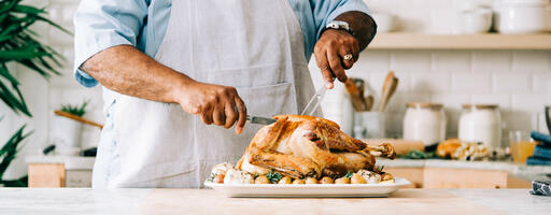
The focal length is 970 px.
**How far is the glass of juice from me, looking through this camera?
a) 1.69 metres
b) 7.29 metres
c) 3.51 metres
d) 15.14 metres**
c) 3.51 metres

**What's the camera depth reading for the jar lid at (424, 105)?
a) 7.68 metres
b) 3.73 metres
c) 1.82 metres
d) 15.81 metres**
b) 3.73 metres

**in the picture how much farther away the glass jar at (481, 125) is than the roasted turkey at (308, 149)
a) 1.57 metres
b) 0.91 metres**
a) 1.57 metres

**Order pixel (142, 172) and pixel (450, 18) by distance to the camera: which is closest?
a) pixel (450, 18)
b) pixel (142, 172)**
b) pixel (142, 172)

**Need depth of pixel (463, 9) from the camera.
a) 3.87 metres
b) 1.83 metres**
a) 3.87 metres

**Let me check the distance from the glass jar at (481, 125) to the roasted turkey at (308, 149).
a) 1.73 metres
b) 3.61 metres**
a) 1.73 metres

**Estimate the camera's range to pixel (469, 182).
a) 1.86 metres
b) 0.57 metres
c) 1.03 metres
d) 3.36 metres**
d) 3.36 metres

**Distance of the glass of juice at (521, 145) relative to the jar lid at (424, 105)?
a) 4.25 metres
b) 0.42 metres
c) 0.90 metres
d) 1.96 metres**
b) 0.42 metres

